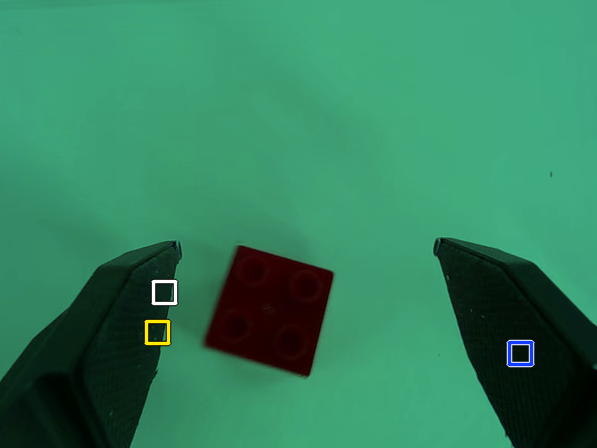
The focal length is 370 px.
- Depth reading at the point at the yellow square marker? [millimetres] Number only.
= 87
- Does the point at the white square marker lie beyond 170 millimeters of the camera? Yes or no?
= No
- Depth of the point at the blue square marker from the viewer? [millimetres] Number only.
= 68
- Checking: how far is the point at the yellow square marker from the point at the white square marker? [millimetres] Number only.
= 10
